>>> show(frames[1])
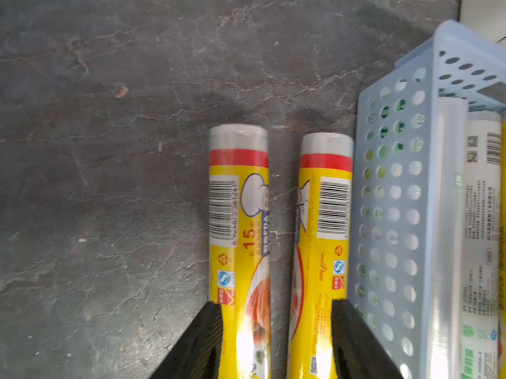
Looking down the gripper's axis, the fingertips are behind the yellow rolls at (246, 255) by 4.8 centimeters.
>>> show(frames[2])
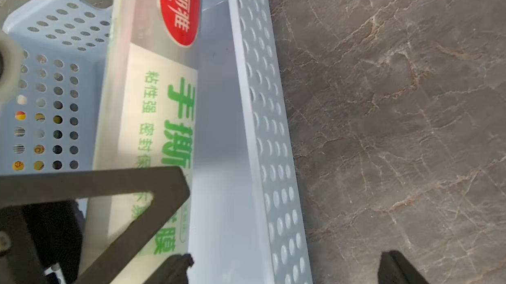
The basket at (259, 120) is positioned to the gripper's left.
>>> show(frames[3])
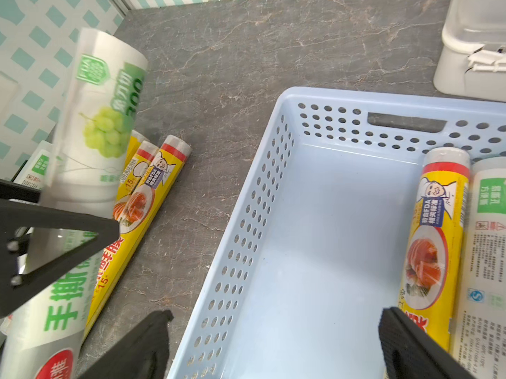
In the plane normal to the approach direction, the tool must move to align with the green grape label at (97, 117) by 12.1 centimeters to the left and 5.9 centimeters up.
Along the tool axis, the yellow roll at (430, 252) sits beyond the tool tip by 10.2 centimeters.
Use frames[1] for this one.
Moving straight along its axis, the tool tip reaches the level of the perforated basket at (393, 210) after 7.7 centimeters.
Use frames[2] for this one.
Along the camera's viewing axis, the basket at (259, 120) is 16.2 centimeters out.
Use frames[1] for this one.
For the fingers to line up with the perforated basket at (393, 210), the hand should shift 8.3 centimeters to the right.
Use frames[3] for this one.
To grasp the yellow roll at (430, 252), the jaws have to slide right.
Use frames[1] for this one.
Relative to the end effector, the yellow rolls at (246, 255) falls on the left.
